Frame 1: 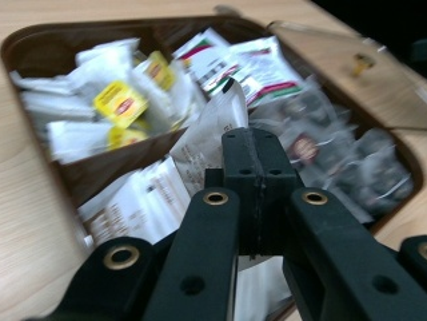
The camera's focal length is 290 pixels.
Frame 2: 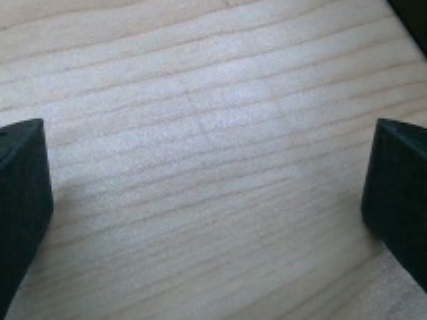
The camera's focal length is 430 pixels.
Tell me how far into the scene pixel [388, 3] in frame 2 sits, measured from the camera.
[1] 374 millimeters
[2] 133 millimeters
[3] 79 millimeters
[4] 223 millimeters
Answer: [2] 133 millimeters
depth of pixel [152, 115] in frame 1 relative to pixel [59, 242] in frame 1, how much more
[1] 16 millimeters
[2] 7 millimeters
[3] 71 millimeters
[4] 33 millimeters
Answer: [4] 33 millimeters
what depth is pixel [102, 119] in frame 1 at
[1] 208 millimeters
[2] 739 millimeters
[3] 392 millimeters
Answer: [1] 208 millimeters
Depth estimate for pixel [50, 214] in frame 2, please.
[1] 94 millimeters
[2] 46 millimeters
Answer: [1] 94 millimeters
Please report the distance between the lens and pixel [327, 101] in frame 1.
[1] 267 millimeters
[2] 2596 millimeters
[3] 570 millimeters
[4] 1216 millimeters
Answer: [1] 267 millimeters
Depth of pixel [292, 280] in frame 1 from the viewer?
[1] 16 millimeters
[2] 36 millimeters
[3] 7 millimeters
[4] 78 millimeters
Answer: [4] 78 millimeters
